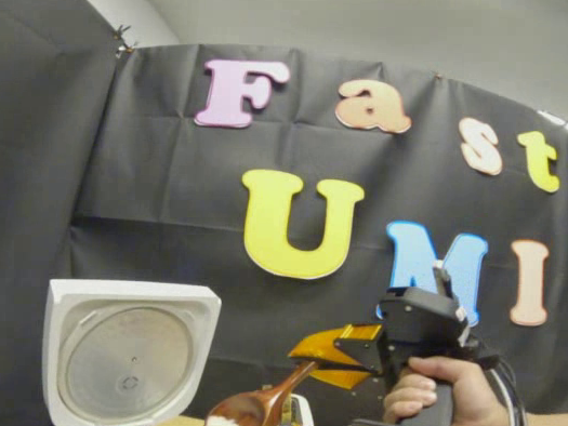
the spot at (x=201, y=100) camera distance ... 111 cm
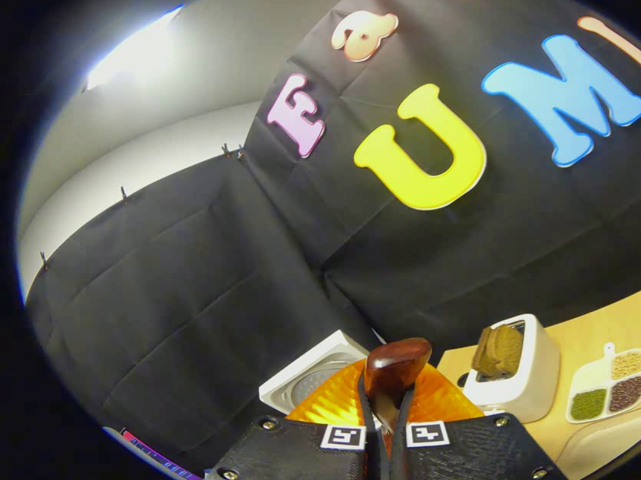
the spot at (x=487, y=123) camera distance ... 41 cm
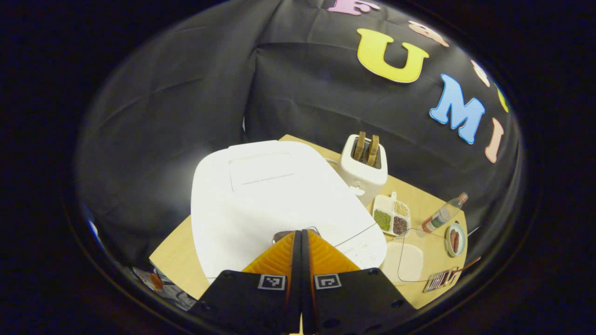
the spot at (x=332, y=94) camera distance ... 62 cm
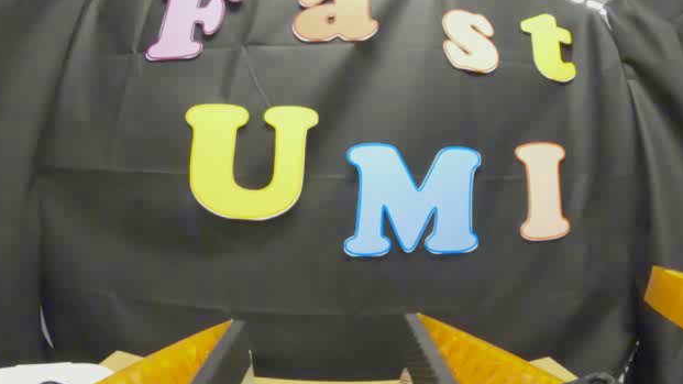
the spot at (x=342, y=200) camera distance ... 91 cm
